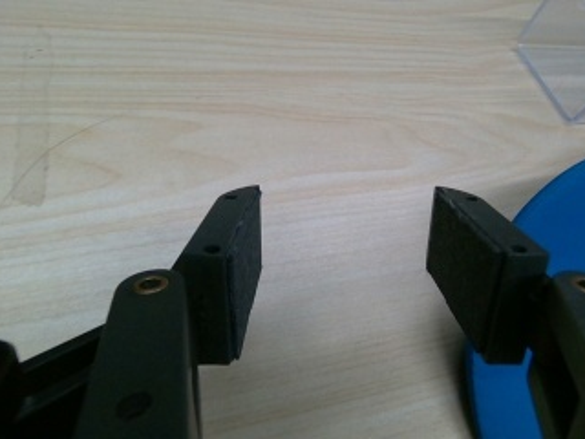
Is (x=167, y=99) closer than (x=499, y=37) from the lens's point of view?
Yes

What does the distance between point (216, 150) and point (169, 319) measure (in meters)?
0.102

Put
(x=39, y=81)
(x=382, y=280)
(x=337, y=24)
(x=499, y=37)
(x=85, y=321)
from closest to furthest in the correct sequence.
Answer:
(x=85, y=321) → (x=382, y=280) → (x=39, y=81) → (x=337, y=24) → (x=499, y=37)

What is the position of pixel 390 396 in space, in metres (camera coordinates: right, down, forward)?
(0.030, 0.054, 0.120)

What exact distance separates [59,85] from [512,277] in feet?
0.562

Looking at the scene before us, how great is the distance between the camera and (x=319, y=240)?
0.144 meters

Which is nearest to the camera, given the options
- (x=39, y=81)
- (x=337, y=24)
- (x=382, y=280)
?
(x=382, y=280)

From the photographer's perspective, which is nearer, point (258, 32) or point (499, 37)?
point (258, 32)

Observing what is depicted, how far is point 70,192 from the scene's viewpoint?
138 mm

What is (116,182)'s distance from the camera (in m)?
0.143

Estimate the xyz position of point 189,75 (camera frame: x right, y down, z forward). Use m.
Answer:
(-0.044, -0.062, 0.175)

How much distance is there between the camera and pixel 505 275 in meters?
0.071

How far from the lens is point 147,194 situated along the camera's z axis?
0.142 metres

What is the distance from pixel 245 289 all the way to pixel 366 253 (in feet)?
0.218

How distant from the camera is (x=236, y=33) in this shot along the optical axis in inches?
7.66

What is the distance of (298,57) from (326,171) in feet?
0.224

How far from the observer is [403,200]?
159mm

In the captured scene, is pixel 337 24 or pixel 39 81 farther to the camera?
pixel 337 24

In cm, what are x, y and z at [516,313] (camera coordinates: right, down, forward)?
(4.3, 1.8, 7.3)

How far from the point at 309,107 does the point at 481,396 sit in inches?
5.14

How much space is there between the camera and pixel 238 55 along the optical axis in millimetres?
187

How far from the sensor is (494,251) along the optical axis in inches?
2.84

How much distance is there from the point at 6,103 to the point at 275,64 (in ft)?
0.352
